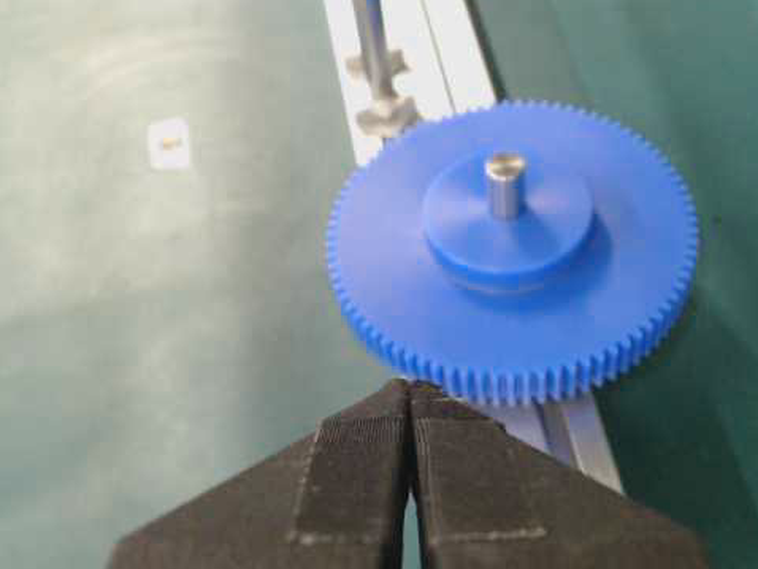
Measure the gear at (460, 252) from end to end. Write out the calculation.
Physical size: about 11.5 cm
Edges: (327, 252), (695, 252)
Size in the image = 695 - 327 = 368 px
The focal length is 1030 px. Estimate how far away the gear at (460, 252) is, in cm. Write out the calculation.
Depth = focal length * physical size / size in the image = 1030 * 11.5 / 368 = 32.2 cm
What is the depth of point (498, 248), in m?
0.31
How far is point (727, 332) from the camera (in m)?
0.36
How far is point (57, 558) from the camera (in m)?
0.34
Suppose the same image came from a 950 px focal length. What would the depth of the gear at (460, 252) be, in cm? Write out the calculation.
Depth = focal length * physical size / size in the image = 950 * 11.5 / 368 = 29.7 cm
